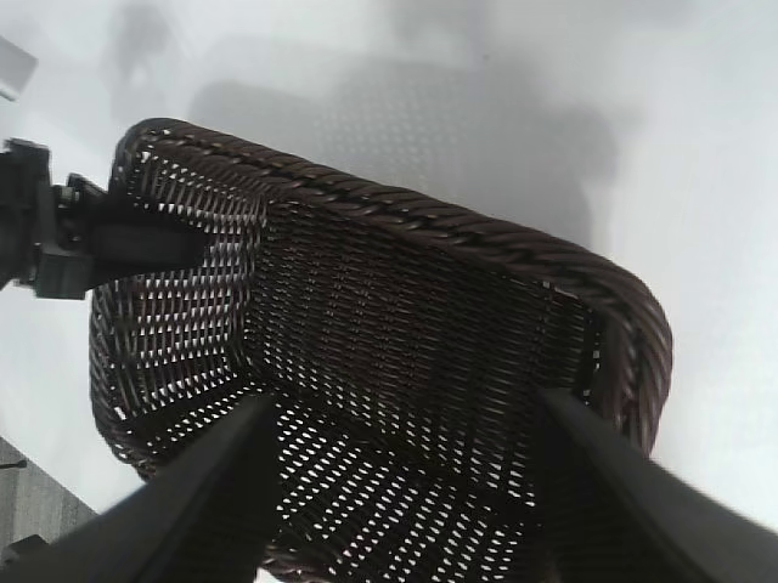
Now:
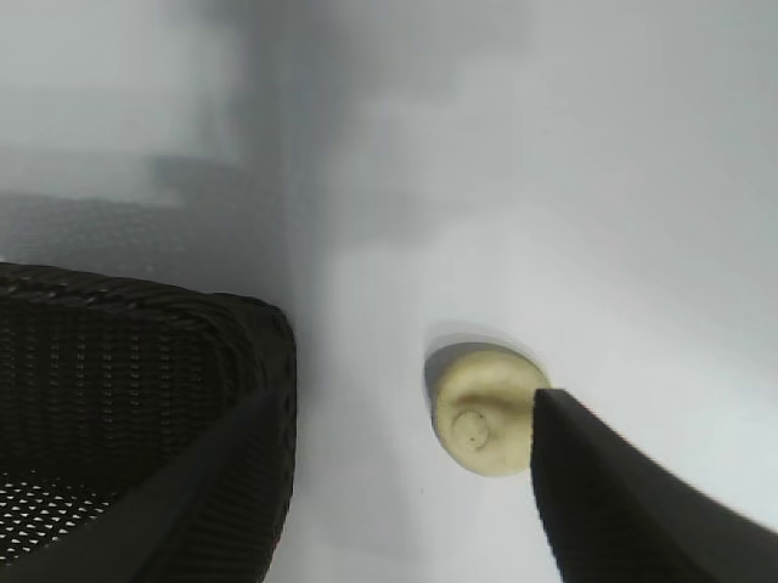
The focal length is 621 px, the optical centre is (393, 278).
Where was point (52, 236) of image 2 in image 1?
[379, 168]
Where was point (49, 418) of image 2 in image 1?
[335, 352]
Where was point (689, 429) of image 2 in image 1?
out of view
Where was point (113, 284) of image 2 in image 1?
[537, 243]
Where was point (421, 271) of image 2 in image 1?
out of view
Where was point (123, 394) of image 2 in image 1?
[420, 348]
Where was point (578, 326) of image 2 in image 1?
out of view
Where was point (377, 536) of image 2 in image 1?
out of view
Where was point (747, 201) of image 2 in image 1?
out of view
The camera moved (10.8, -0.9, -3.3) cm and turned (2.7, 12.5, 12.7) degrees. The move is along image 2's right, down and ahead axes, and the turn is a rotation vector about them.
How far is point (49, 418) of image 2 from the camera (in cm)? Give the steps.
In image 1: (335, 352)
Lens distortion: small
Without the rotation = (335, 352) rotated by (-2.7, -12.5, -12.7) degrees = (216, 413)
Shift in x = 216 - 49 = 167 px
Pixels from centre = 216 - 393 = -177 px
Depth = (focal length * move right - pixels from centre * move ahead) / shift = (621 * 10.8 - (-177) * (-3.3)) / 167 = (6706.8 - 584.1) / 167 = 6122.7 / 167 = 36.7 cm
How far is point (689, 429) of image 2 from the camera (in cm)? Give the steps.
In image 1: out of view, so can't triangulate
Depth ~ 29.1 cm
